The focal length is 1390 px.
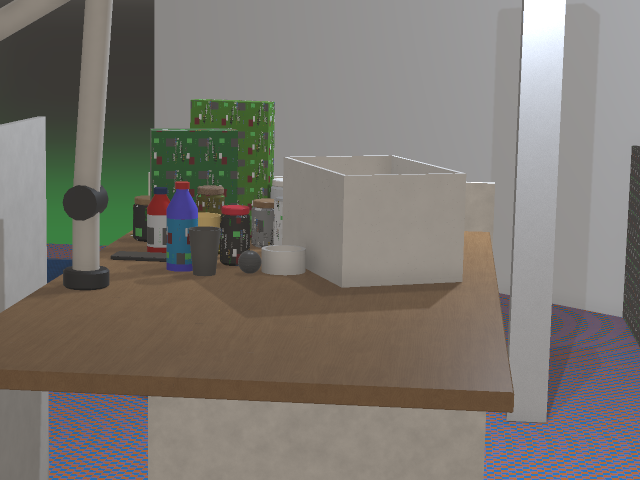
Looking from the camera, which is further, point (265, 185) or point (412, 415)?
point (412, 415)

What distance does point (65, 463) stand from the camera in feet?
13.003

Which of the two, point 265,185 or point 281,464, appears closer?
point 265,185

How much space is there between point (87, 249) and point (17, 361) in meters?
0.583

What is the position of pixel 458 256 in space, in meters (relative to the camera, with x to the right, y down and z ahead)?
(0.278, 0.033, 2.798)

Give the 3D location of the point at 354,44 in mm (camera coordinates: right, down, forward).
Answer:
(178, -1010, 7187)

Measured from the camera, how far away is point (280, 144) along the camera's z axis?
7680 mm

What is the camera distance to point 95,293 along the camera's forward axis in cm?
261.5

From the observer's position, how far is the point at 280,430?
3.691 meters

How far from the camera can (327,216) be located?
2.787 meters

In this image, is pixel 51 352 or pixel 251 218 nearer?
pixel 51 352

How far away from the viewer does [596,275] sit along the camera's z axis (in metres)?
6.206

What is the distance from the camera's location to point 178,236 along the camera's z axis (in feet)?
9.347

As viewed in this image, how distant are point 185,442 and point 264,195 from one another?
2.684 feet

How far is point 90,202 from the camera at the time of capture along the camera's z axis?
2.618 meters

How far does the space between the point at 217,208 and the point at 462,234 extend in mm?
577

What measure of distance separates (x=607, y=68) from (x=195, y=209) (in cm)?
360.7

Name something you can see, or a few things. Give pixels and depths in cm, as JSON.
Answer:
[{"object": "phone", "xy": [139, 256], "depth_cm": 298.4}, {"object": "cup", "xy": [204, 249], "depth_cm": 280.0}]
